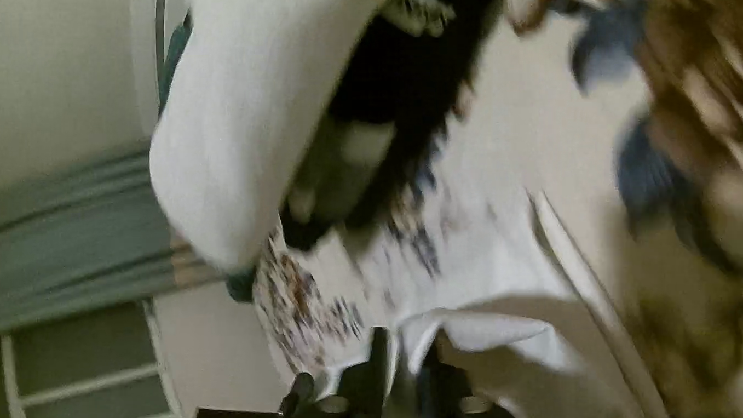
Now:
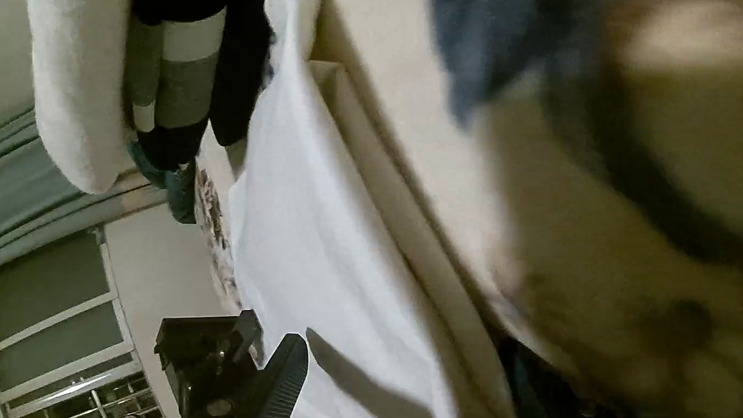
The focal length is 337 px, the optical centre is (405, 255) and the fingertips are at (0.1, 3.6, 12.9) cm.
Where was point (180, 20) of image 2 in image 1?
[364, 120]
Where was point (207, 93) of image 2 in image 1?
[364, 186]
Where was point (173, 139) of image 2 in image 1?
[313, 228]
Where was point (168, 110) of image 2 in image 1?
[326, 198]
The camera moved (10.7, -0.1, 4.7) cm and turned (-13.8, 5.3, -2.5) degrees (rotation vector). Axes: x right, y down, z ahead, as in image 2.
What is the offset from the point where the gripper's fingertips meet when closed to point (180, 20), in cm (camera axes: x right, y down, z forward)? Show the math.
Same point in image 1: (364, 120)
Lens distortion: too large to triangulate
Depth by eye ≈ 12.8 cm
Right of the camera ≈ -13.3 cm
Down from the camera ≈ -14.0 cm
From the fingertips = (right, down, depth) - fingertips = (-13.3, -14.0, 12.8) - (0.1, 3.6, 12.9) = (-13.4, -17.6, -0.1) cm
Would the fingertips close on that exact spot? no
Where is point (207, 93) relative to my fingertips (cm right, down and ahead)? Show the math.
Same point in image 1: (364, 186)
Lens distortion: too large to triangulate
Depth by eye ≈ 19.9 cm
Right of the camera ≈ -14.9 cm
Down from the camera ≈ -12.2 cm
From the fingertips = (right, down, depth) - fingertips = (-14.9, -12.2, 19.9) - (0.1, 3.6, 12.9) = (-15.0, -15.8, 7.0) cm
Would the fingertips close on that exact spot? no
